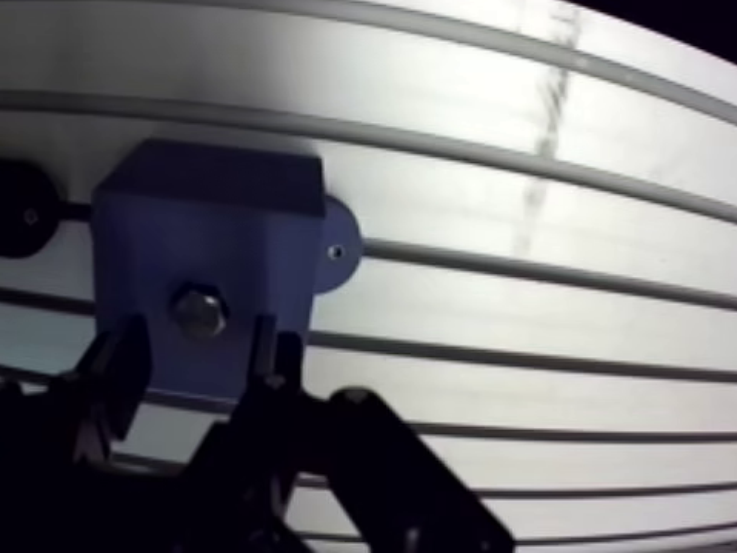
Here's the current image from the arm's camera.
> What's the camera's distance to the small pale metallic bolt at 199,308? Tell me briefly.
The camera is separated from the small pale metallic bolt at 199,308 by 18.7 cm.
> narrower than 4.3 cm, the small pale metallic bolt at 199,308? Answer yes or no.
Yes.
